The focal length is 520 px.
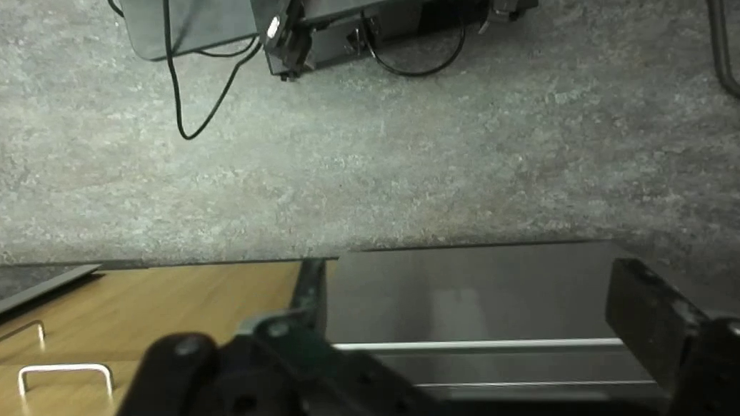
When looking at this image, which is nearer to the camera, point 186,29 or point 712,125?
point 186,29

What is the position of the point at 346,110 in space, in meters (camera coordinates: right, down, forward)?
(-0.056, -0.232, 1.251)

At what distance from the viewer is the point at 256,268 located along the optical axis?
1197 millimetres

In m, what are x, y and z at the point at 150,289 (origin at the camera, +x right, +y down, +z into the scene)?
(-0.436, 0.162, 1.033)

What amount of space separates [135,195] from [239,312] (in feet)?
2.011

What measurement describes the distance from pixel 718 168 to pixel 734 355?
133.2 centimetres

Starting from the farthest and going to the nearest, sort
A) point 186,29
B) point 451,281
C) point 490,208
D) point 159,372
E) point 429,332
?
point 490,208
point 451,281
point 429,332
point 186,29
point 159,372

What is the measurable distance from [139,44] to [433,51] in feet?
2.653

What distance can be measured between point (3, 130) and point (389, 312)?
1182 millimetres

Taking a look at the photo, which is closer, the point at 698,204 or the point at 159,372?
the point at 159,372

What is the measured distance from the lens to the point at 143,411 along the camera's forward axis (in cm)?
9.0

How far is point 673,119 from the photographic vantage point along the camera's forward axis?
1.207m

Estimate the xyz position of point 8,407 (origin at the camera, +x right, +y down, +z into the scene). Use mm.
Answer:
(-377, 209, 541)

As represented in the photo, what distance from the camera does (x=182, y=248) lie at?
1322 millimetres

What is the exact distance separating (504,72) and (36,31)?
114.1cm

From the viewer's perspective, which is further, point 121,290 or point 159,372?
point 121,290

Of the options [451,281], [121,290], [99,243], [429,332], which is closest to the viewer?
[429,332]

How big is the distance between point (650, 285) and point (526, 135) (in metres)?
1.146

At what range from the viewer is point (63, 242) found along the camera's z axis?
1.345 meters

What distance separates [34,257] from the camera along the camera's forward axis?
1.355 meters

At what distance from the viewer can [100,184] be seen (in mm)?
1320

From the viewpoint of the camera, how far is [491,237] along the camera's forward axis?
126.2cm

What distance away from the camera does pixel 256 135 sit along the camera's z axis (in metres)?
1.274
